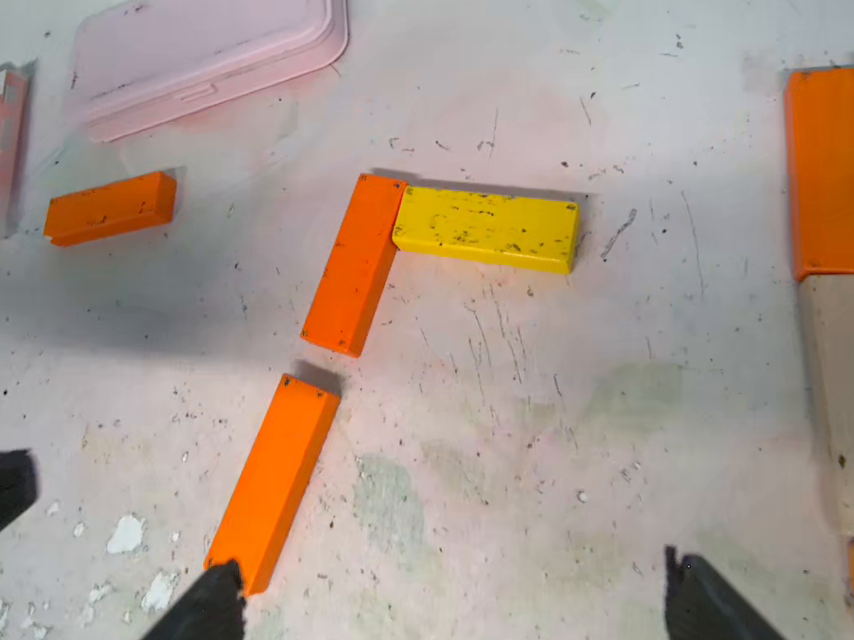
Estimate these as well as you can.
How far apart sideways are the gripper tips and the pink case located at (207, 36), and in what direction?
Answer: 6.0 inches left
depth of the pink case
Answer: approx. 14.0 inches
